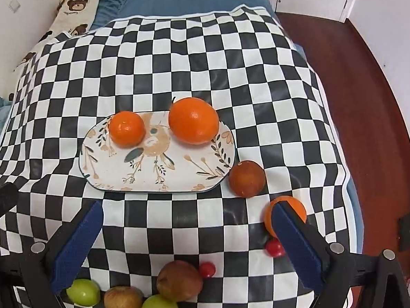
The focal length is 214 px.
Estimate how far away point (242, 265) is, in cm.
27.3
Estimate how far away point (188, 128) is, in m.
0.332
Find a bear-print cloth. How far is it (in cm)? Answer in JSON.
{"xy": [73, 7], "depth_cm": 111.2}
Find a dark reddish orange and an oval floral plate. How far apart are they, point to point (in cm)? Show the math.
Dark reddish orange: pixel (246, 178), depth ≈ 29.2 cm
Oval floral plate: pixel (160, 177), depth ≈ 34.9 cm
Offset in the image plane ≈ 12.8 cm
Depth offset = 34.9 − 29.2 = 5.7 cm
Distance = √(offset in the image plane² + depth offset²) = √(12.8² + 5.7²) = 14.0 cm
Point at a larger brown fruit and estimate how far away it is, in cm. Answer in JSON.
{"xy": [179, 280], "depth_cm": 25.1}
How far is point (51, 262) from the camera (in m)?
0.058
